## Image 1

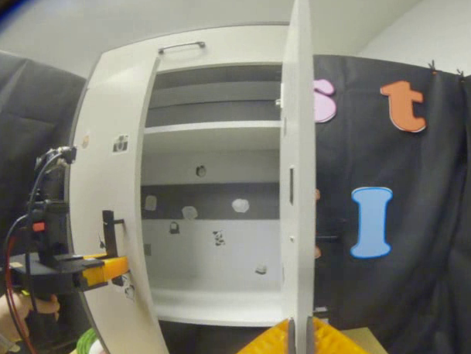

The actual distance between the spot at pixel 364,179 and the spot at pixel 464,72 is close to 62.8 cm.
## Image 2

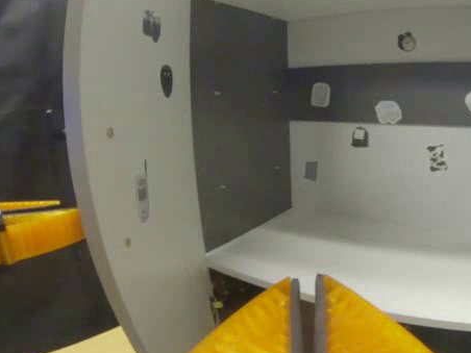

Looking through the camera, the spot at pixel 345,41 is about 56.6 cm away.
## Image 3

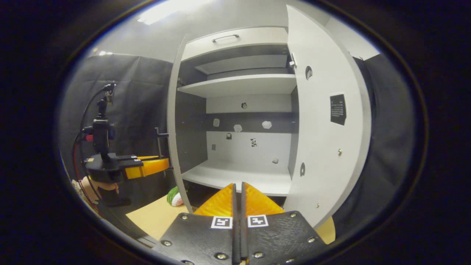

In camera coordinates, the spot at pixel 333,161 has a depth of 11.9 cm.
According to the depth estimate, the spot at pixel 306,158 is 25.2 cm from the camera.
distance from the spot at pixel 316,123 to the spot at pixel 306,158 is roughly 10.6 cm
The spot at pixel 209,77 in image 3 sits 71.0 cm from the camera.
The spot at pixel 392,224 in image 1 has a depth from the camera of 58.7 cm.
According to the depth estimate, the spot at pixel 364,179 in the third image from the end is 64.6 cm from the camera.
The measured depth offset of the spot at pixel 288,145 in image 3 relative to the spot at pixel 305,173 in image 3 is 35.7 cm.
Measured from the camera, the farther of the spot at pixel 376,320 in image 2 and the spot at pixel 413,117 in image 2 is the spot at pixel 413,117 in image 2.
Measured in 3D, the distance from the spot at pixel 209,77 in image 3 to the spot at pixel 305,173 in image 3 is 81.2 cm.
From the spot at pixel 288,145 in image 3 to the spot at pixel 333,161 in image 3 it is 49.8 cm.
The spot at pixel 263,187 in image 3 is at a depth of 41.7 cm.
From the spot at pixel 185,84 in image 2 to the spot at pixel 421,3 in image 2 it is 42.1 cm.
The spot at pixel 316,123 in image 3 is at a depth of 19.9 cm.
